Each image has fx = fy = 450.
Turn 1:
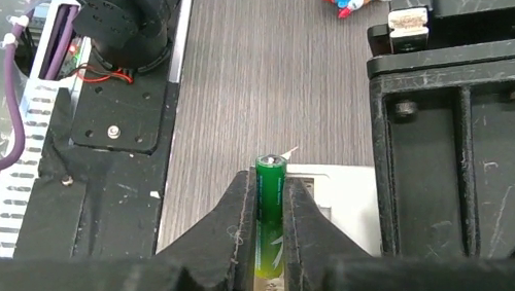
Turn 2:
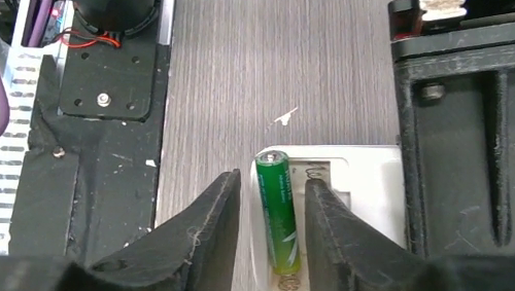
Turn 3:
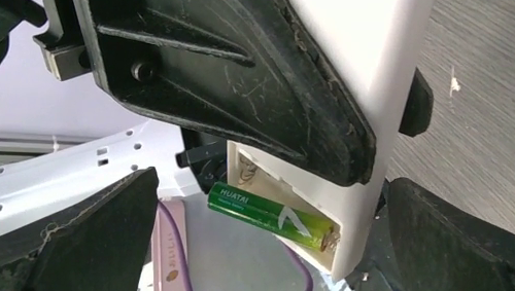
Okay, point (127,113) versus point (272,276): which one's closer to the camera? Point (272,276)
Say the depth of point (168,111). 12.5 cm
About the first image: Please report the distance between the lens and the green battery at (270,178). 13.5 cm
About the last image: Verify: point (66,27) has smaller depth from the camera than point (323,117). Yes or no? No
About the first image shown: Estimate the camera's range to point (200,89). 40.8 cm
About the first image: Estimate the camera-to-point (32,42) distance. 40.4 cm
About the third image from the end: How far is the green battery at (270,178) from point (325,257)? 5.7 cm
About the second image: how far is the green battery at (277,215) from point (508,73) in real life 7.6 cm
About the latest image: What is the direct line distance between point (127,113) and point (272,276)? 36.0 cm
